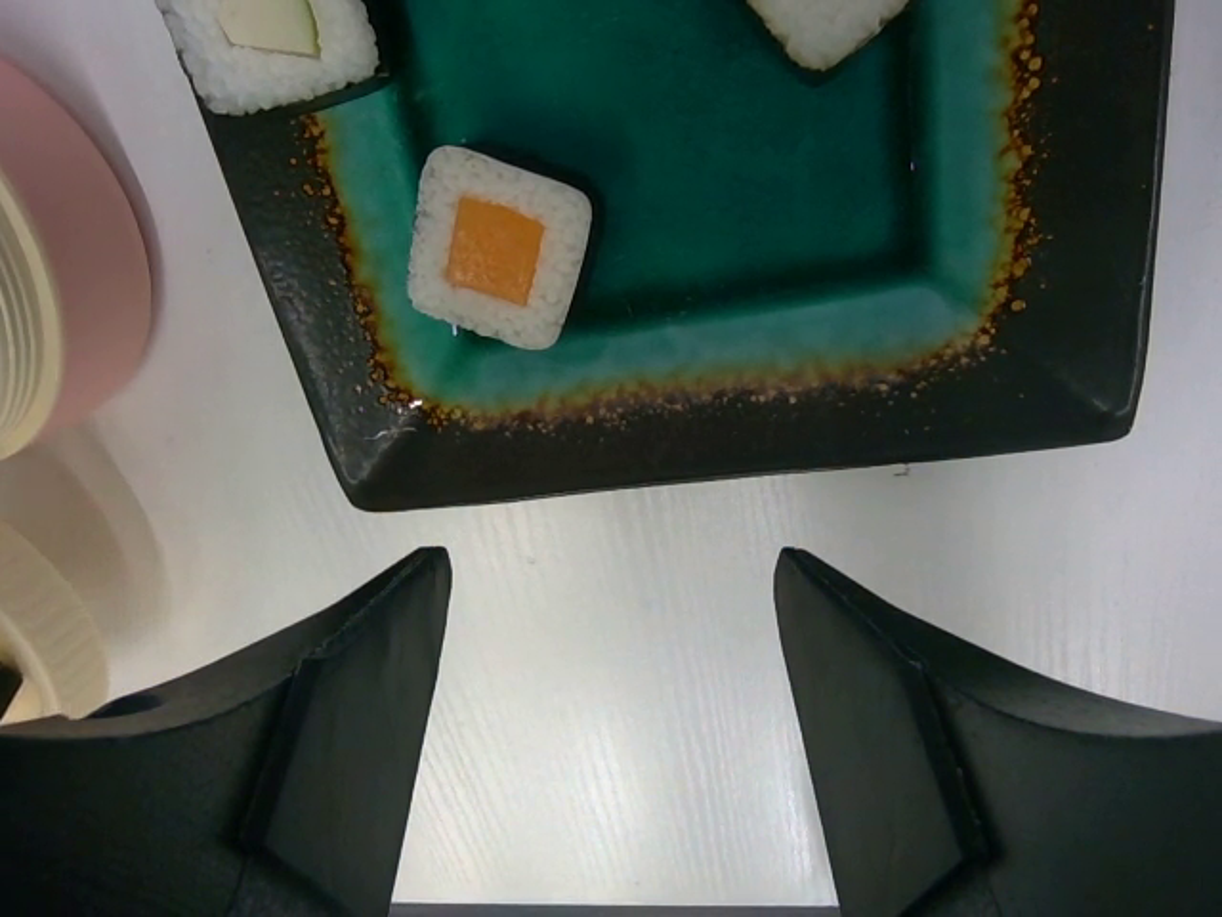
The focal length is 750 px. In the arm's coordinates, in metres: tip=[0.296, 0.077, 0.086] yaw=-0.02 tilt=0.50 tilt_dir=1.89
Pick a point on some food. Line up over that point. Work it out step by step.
Food: pixel (501, 249)
Where the gripper would land: (647, 464)
Error right in the image: about -0.033 m
Error up in the image: about 0.055 m
Image right, in the arm's axes = (cos(yaw), sin(yaw)) = (cos(-0.02), sin(-0.02)) = (1.000, -0.020)
Image up, in the arm's axes = (-sin(yaw), cos(yaw)) = (0.020, 1.000)
Move = error right * image right + error up * image up = -0.033 * (1.000, -0.020) + 0.055 * (0.020, 1.000) = (-0.032, 0.056) m
New position = tip + move = (0.296, 0.077) + (-0.032, 0.056) = (0.264, 0.133) m
Distance to move = sqrt((-0.032)^2 + 0.056^2) = 0.064 m
Lined up before the move (within 0.02 m)? 0.064 >= 0.02, so no
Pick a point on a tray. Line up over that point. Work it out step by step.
Tray: pixel (1070, 344)
Where the gripper would land: (647, 464)
Error right in the image: about 0.096 m
Error up in the image: about 0.035 m
Image right, in the arm's axes = (cos(yaw), sin(yaw)) = (cos(-0.02), sin(-0.02)) = (1.000, -0.020)
Image up, in the arm's axes = (-sin(yaw), cos(yaw)) = (0.020, 1.000)
Move = error right * image right + error up * image up = 0.096 * (1.000, -0.020) + 0.035 * (0.020, 1.000) = (0.097, 0.033) m
New position = tip + move = (0.296, 0.077) + (0.097, 0.033) = (0.393, 0.110) m
Distance to move = sqrt(0.097^2 + 0.033^2) = 0.102 m
Lined up before the move (within 0.02 m)? 0.102 >= 0.02, so no
